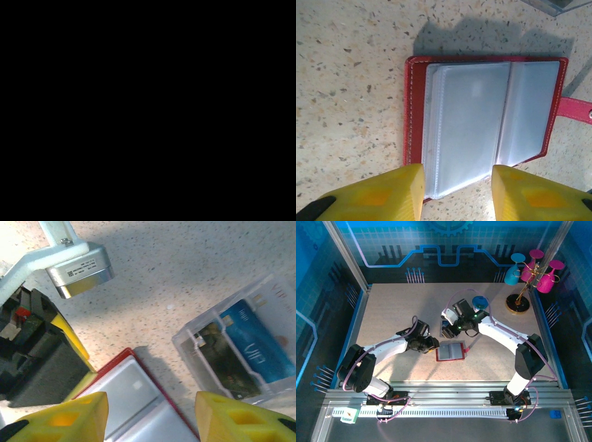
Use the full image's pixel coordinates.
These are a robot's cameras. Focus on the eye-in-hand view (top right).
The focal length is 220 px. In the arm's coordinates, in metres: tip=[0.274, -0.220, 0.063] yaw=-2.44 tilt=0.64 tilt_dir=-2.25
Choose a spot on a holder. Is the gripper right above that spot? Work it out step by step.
Holder: pixel (483, 125)
Going straight down, the gripper lands at: (412, 132)
Error right in the image ≈ 0.053 m
Error up in the image ≈ -0.010 m (as if seen from straight overhead; perspective puts the point's pixel above the landing spot)
Image right, in the arm's axes = (cos(yaw), sin(yaw)) = (cos(-2.44), sin(-2.44)) = (-0.764, -0.645)
Image up, in the arm's axes = (-sin(yaw), cos(yaw)) = (0.645, -0.764)
Move = error right × image right + error up × image up = 0.053 × (-0.764, -0.645) + (-0.010) × (0.645, -0.764) = (-0.047, -0.027) m
New position = tip + move = (0.274, -0.220) + (-0.047, -0.027) = (0.227, -0.247) m
Length of the move = √((-0.047)² + (-0.027)²) = 0.054 m
Lined up (within 0.02 m)? 0.054 ≥ 0.02, so no
